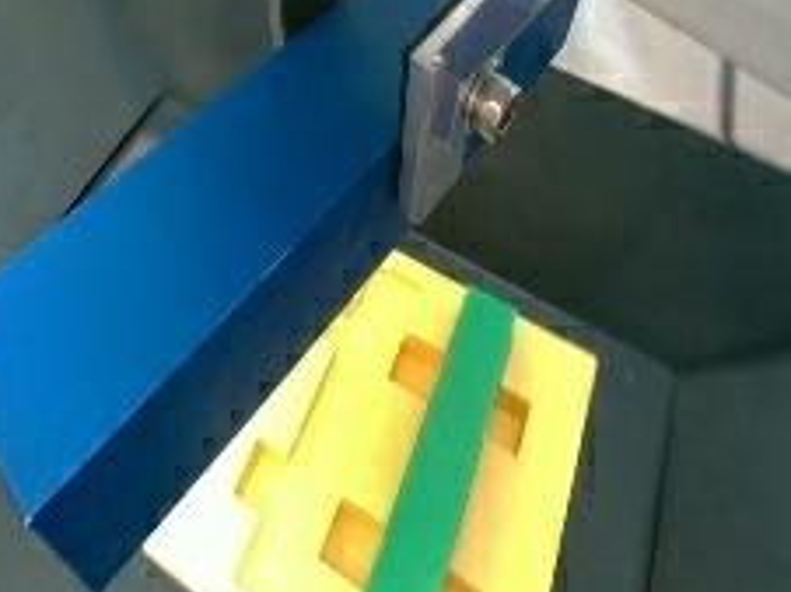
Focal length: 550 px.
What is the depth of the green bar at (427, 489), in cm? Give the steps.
True size ≈ 3.4 cm
Opposite edges: (405, 483), (462, 500)
Size in pixels = √((462 − 405)² + (500 − 483)²) = 59 px
Depth = focal length × true size ÷ size in pixels = 550 × 3.4 ÷ 59 = 31.7 cm
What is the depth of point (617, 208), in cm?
40.0
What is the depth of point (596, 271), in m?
0.433
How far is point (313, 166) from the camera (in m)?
0.134
